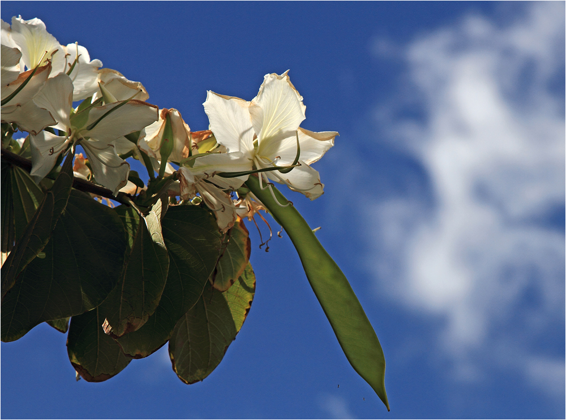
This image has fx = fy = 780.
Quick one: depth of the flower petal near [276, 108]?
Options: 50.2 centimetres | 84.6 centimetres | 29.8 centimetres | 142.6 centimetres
50.2 centimetres

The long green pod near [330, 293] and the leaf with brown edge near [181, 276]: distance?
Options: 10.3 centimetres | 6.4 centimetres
10.3 centimetres

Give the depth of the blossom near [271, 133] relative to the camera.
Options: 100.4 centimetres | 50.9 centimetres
50.9 centimetres

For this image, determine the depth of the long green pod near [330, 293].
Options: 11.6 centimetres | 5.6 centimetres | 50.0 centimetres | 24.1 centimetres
50.0 centimetres

